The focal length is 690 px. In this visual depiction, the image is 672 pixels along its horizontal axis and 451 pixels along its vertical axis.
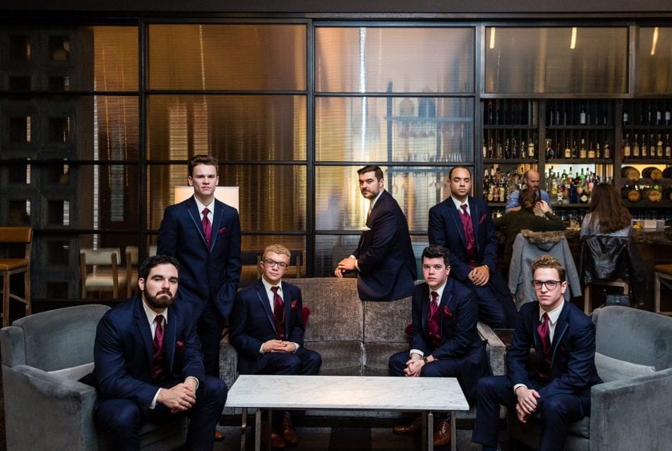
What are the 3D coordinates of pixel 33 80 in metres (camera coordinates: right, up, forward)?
(-2.91, 1.39, 6.73)

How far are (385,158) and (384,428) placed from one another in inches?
130

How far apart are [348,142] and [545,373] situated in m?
3.79

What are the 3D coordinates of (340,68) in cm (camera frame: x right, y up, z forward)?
(5, 149, 655)

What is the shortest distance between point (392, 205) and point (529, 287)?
5.34 ft

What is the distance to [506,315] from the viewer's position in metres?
4.37

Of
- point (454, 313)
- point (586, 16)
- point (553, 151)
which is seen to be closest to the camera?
point (454, 313)

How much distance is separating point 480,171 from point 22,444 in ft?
15.2

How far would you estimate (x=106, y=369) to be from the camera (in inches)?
113

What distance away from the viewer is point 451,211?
4353 millimetres

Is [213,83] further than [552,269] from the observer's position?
Yes

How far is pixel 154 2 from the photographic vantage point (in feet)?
21.4

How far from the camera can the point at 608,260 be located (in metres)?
5.56

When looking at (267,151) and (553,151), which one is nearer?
(267,151)

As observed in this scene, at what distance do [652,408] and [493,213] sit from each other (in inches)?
199

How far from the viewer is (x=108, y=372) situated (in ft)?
9.37

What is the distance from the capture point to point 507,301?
14.5 feet

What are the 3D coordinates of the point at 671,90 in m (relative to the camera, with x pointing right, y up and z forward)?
(3.20, 1.29, 6.49)

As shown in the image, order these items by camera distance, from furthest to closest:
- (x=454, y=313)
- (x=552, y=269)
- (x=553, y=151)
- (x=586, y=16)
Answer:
(x=553, y=151)
(x=586, y=16)
(x=454, y=313)
(x=552, y=269)

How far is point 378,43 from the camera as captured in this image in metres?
6.54

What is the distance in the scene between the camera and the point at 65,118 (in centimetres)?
672

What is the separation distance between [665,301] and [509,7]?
10.3 feet

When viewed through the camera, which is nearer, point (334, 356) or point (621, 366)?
point (621, 366)
